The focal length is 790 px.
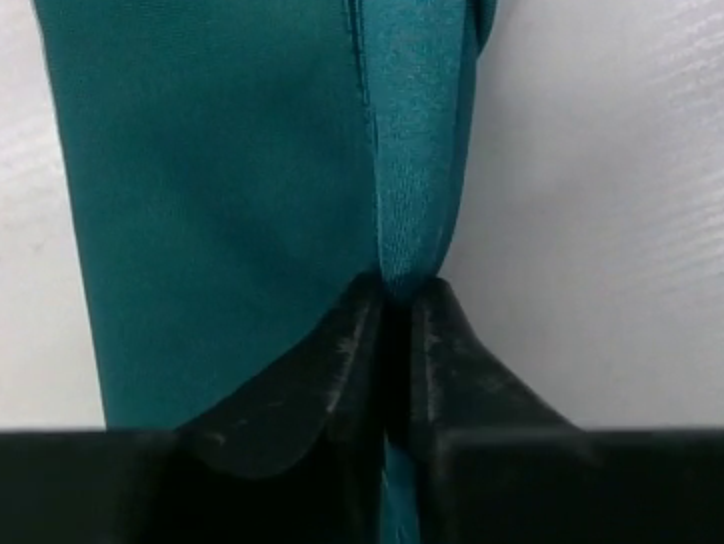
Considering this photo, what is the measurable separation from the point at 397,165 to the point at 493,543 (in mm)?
105

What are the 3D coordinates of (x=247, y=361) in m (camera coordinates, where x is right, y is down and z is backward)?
(-0.024, 0.018, -0.169)

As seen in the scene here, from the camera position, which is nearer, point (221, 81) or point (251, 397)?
point (251, 397)

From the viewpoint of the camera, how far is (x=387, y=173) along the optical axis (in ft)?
0.436

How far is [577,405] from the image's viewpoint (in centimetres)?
15.6

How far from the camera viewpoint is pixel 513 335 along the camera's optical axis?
0.507 feet

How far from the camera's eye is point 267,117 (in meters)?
0.149

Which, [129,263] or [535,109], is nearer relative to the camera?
[535,109]

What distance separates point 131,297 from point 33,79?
0.048 m

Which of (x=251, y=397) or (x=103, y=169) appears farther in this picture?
(x=103, y=169)

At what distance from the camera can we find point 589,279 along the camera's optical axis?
5.81 inches

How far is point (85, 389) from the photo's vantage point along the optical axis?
0.182 metres

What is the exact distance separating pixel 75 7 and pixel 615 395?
12.9cm

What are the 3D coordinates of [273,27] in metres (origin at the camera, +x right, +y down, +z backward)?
(-0.016, -0.045, -0.142)

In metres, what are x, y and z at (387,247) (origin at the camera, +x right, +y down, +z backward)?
(0.004, -0.004, -0.133)

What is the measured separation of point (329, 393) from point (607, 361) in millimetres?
80

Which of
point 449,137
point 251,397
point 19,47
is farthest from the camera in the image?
point 19,47

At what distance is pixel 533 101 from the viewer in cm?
13.9

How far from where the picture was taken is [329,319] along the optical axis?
0.119m

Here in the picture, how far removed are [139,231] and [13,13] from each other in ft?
0.162

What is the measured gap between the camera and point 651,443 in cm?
3.4

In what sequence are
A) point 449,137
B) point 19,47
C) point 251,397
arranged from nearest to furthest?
point 251,397 < point 449,137 < point 19,47
